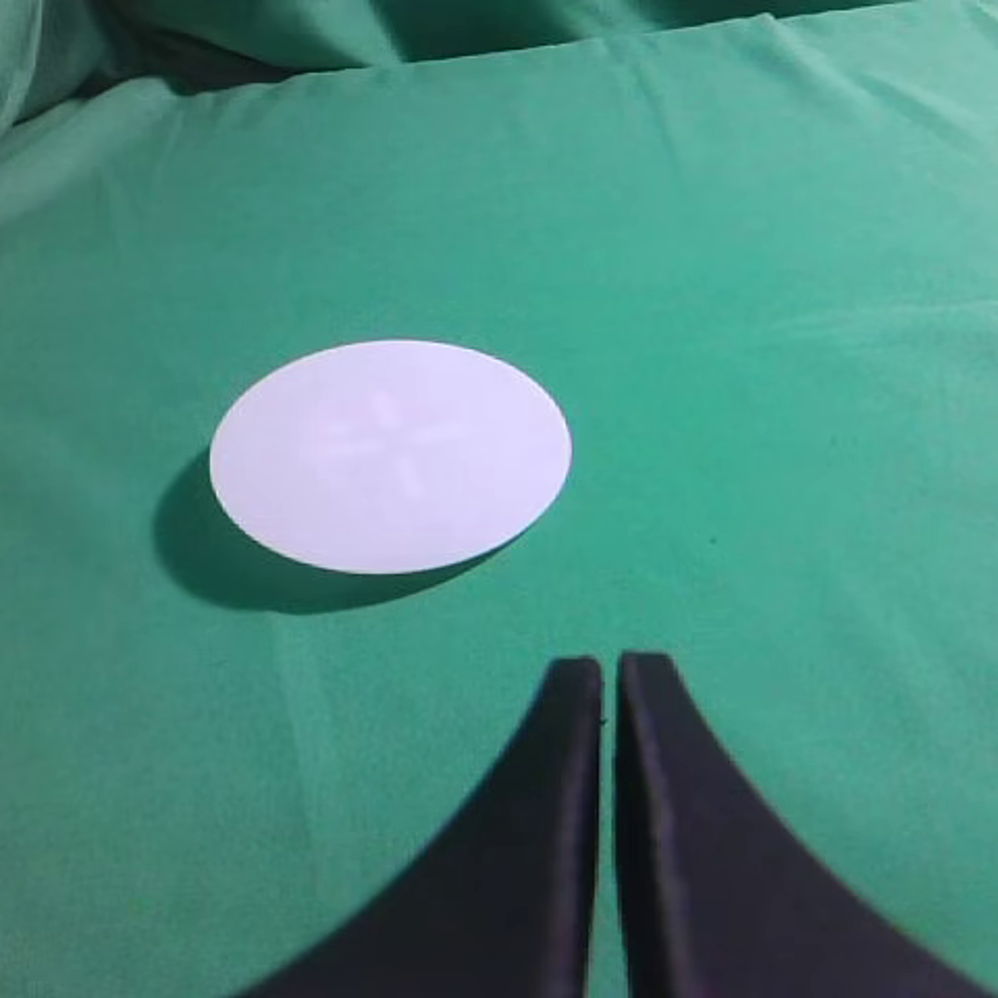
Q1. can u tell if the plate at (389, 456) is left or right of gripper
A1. left

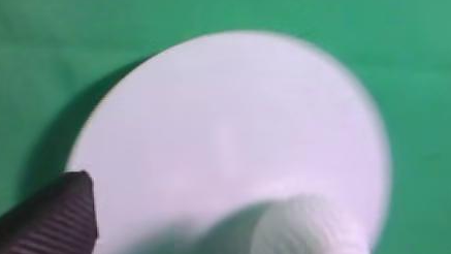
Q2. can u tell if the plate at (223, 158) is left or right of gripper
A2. left

